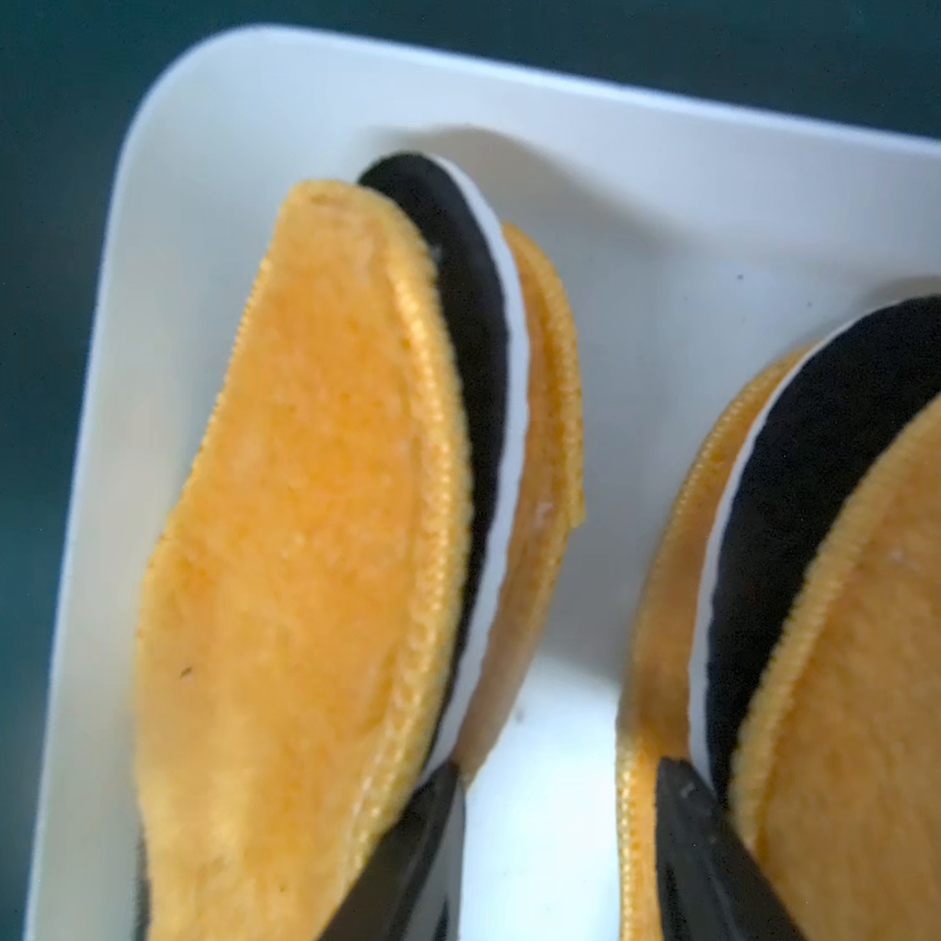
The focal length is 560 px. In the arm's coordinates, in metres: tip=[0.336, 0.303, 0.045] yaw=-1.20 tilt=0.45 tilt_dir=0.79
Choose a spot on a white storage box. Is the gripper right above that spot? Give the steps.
White storage box: pixel (726, 227)
Spot straight below the gripper: (585, 728)
Error right in the picture ≈ 0.026 m
Error up in the picture ≈ 0.096 m
Picture right, in the arm's axes = (cos(yaw), sin(yaw)) = (cos(-1.20), sin(-1.20)) = (0.362, -0.932)
Picture up, in the arm's axes = (-sin(yaw), cos(yaw)) = (0.932, 0.362)
Move = error right × picture right + error up × picture up = 0.026 × (0.362, -0.932) + 0.096 × (0.932, 0.362) = (0.099, 0.011) m
New position = tip + move = (0.336, 0.303) + (0.099, 0.011) = (0.435, 0.314) m
Length of the move = √(0.099² + 0.011²) = 0.100 m
Lined up (within 0.02 m)? 0.100 ≥ 0.02, so no
